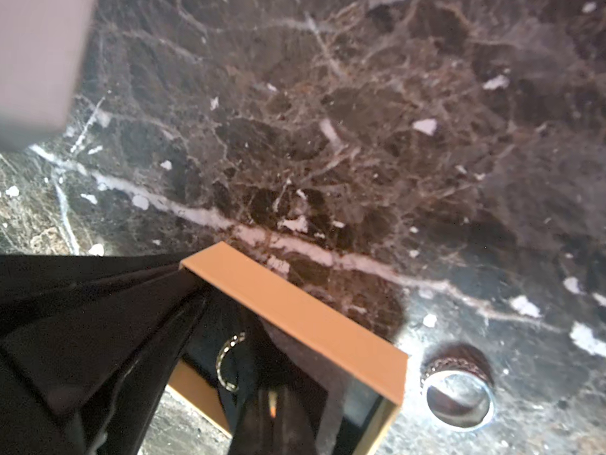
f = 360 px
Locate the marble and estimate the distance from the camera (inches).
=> (481,98), 4.2 inches
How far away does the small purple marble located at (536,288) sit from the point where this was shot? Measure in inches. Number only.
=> Not in the image.
